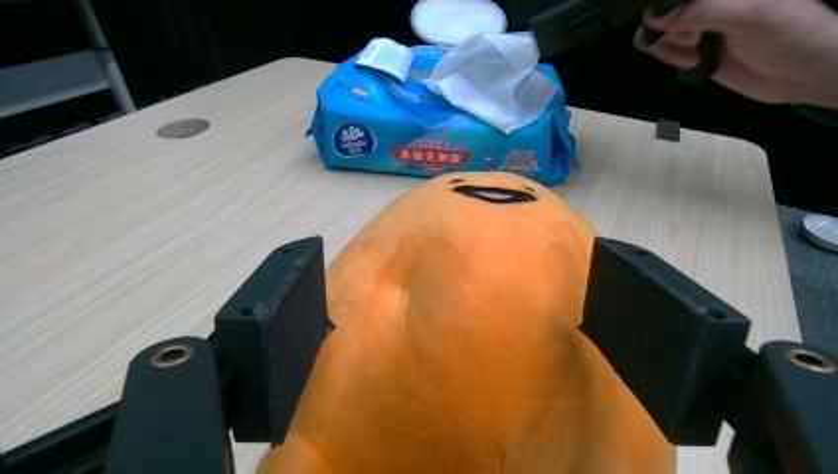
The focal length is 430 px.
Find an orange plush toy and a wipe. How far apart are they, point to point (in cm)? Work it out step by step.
Orange plush toy: pixel (463, 384), depth ~ 9.0 cm
Wipe: pixel (487, 79), depth ~ 31.3 cm
Offset across the image ~ 15.2 cm
Depth offset = 31.3 - 9.0 = 22.3 cm
Straight-line distance = sqrt(offset across the image**2 + depth offset**2) = sqrt(15.2**2 + 22.3**2) = 27.0 cm
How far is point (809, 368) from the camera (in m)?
0.060
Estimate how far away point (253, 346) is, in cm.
6.6
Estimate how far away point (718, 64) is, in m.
0.288
